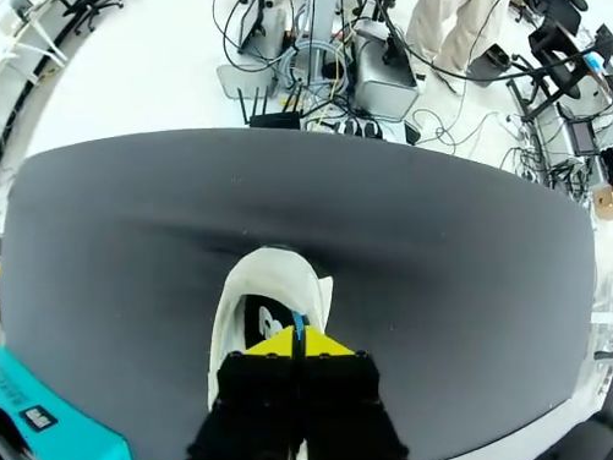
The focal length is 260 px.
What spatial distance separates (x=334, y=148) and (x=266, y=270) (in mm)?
171

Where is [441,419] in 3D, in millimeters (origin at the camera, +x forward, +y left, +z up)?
(215, -165, -223)

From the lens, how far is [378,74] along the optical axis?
792 mm

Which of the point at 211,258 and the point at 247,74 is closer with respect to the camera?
the point at 211,258

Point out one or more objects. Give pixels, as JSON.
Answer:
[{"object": "shoebox", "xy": [45, 433]}]

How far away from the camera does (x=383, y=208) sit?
10.06 inches

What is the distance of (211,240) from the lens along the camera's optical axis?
244 millimetres

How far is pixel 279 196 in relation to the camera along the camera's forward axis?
254 millimetres

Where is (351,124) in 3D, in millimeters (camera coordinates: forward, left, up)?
(936, -178, 412)

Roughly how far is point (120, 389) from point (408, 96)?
1.110m

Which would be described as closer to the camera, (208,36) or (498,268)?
(498,268)

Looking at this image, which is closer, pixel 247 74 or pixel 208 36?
pixel 247 74

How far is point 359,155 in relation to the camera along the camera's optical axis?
0.265 metres

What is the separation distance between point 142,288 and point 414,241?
292 mm

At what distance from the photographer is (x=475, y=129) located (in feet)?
3.729

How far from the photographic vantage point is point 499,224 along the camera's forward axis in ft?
0.849

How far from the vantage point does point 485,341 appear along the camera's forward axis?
233mm

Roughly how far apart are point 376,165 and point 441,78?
1.444 m
